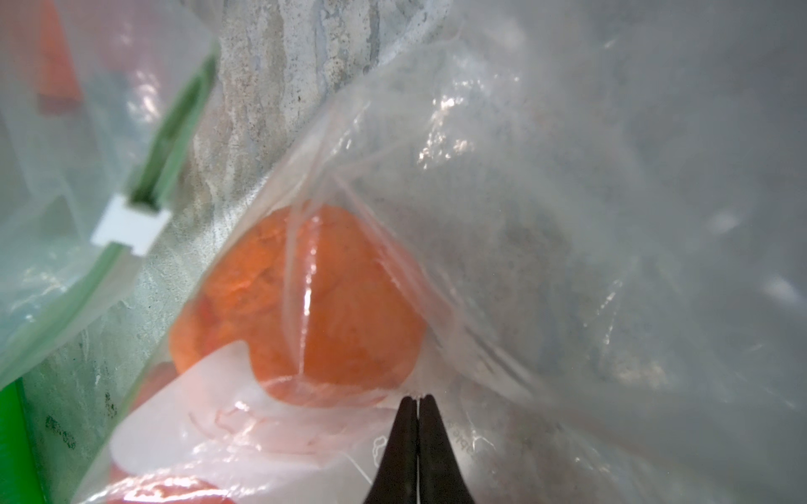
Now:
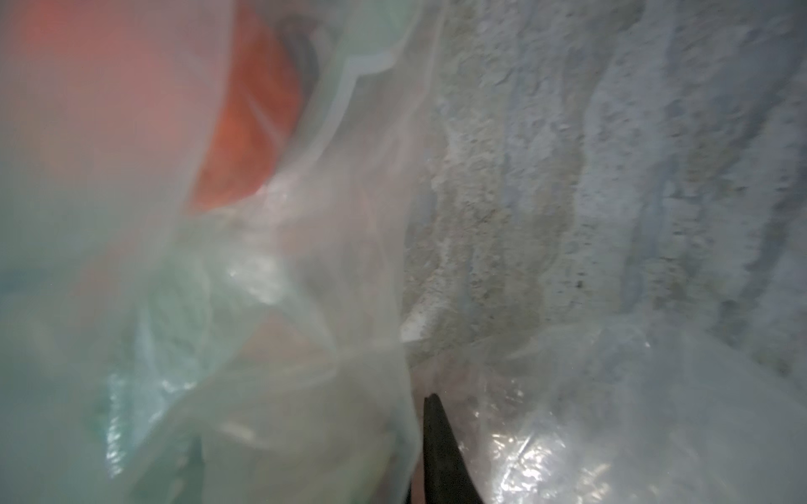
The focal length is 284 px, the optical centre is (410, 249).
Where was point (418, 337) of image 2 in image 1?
[235, 174]
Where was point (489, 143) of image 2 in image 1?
[241, 27]
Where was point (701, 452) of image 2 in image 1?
[383, 162]
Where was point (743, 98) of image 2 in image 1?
out of view
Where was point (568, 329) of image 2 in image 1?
[303, 121]
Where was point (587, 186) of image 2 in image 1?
[290, 26]
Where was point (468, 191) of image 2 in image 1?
[238, 62]
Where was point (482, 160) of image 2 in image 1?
[240, 39]
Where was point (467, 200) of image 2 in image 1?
[238, 68]
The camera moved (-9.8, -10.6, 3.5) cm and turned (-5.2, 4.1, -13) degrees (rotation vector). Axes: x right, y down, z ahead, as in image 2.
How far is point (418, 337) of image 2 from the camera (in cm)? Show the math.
Same point in image 1: (235, 174)
Lens distortion: small
With the camera's turn undone = (235, 174) rotated by (5.2, -4.1, 13) degrees = (225, 98)
Shift in y = 98 - 337 = -239 px
Pixels from centre = 98 - 249 = -151 px
Depth = (focal length * move down - pixels from centre * move ahead) / shift = (284 * (-10.6) - (-151) * 3.5) / (-239) = (-3010.4 - (-528.5)) / (-239) = -2481.9 / (-239) = 10.4 cm
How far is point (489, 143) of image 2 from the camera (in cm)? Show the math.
Same point in image 1: (241, 27)
Lens distortion: small, but non-square pixels can throw off triangulation
Depth by eye ≈ 9.7 cm
